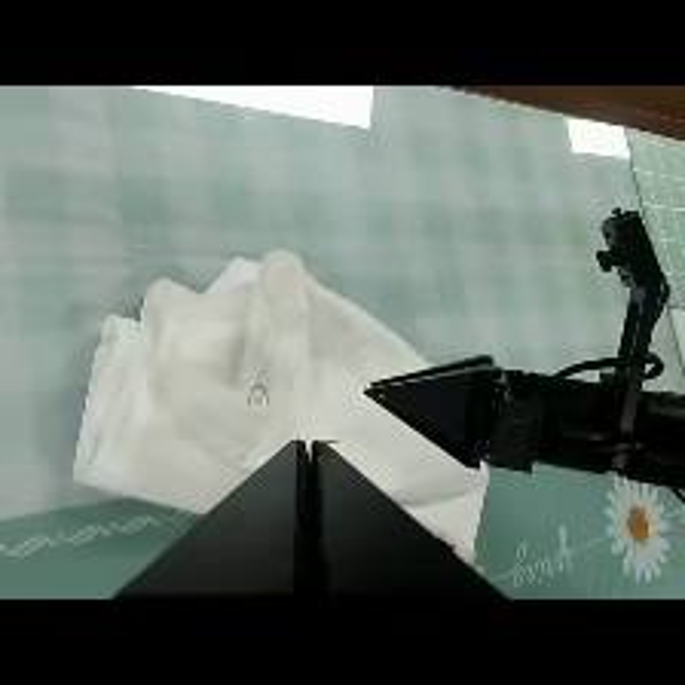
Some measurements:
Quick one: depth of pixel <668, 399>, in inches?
15.8 inches
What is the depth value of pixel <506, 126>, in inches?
32.1 inches
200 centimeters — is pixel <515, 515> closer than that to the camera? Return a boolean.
True
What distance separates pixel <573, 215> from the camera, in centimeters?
85.9 centimeters
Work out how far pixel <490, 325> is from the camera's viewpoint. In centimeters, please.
73.3 centimeters
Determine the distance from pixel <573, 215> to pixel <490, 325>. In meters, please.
0.224 meters
